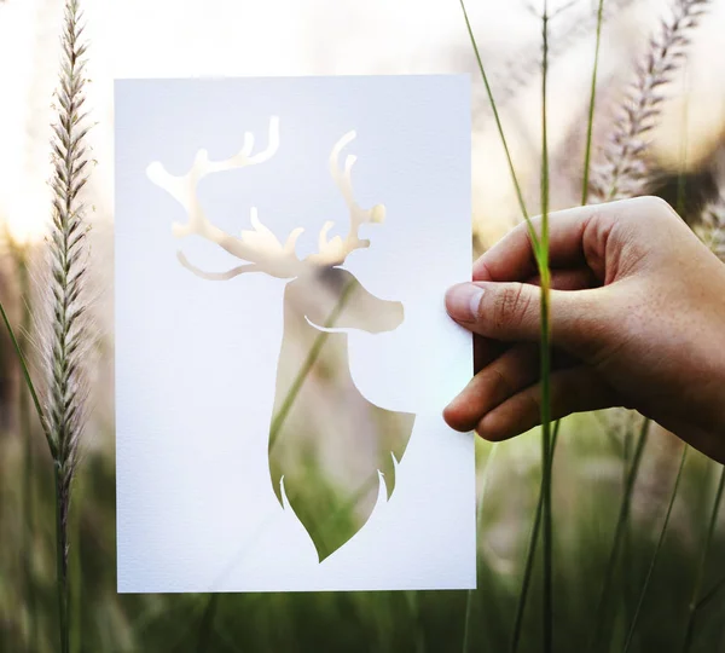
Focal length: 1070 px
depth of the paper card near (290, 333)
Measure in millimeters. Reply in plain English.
About 417 mm from the camera.
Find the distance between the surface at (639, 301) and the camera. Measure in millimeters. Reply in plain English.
It's 391 mm away.
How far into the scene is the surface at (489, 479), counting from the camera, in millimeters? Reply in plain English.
That's 424 mm.
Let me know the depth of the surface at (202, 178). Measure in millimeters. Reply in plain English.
Looks like 417 mm.
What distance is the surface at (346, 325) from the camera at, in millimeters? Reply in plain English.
Approximately 417 mm.
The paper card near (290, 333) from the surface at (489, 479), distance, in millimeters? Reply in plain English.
Best guess: 98 mm.
